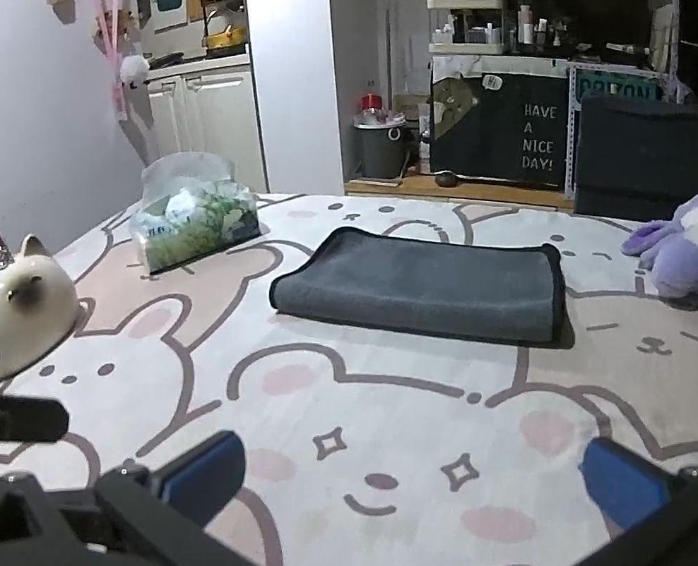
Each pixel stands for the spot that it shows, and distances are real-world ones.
Query: How much is the distance from the point at (648, 136) to the point at (256, 56)?
Result: About 1.829 m, straight-line.
Query: the point at (348, 359) or the point at (353, 526) nearer to camera
Result: The point at (353, 526).
Query: Could you check if the point at (166, 271) is closer to the camera than 0.5 m? True or false?
Result: false
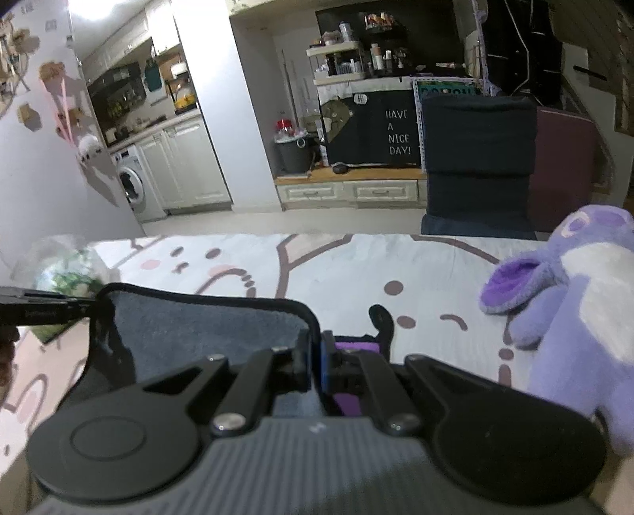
Query: How much is the distance from the point at (192, 288) to the point at (148, 492)?
Result: About 0.345 m, straight-line.
Query: the point at (285, 119) or the point at (310, 447) nearer to camera
Result: The point at (310, 447).
Query: Could you check if the point at (185, 170) is closer to the camera than 2.8 m? True or false?
Result: true
